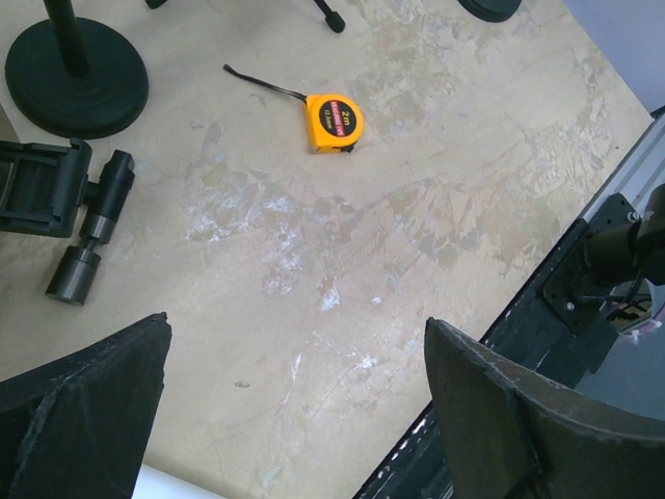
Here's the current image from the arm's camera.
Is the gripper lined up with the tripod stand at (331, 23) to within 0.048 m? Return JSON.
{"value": false}

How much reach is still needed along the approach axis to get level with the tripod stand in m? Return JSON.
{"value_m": 0.422}

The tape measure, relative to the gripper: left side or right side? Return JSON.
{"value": "right"}

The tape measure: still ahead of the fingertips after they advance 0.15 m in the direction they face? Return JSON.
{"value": true}

